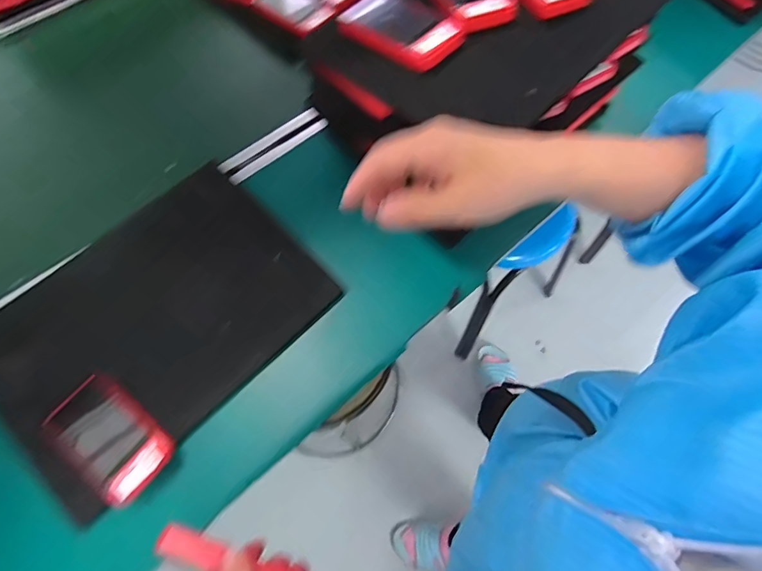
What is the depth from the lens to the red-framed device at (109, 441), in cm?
46.7
